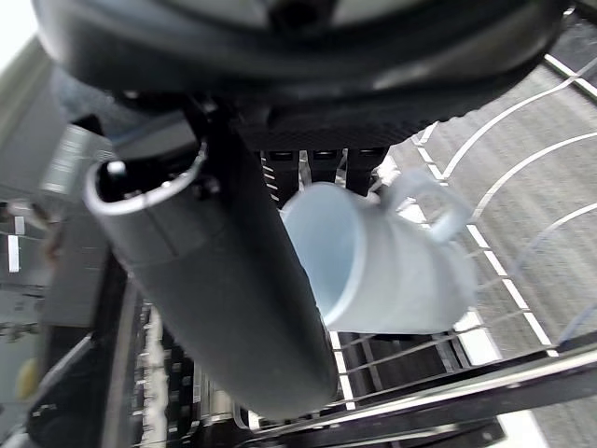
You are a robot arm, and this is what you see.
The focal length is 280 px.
the cup at column 391, row 270 vs point column 90, row 79 depth delta - 3.1 in
true distance the cup at column 391, row 270 to point column 567, row 157 - 22.5 in
larger camera distance point column 567, row 157 or point column 413, row 189 - point column 567, row 157
distance camera to point column 274, row 217 - 2.5 in
point column 363, row 218 camera distance - 4.7 in
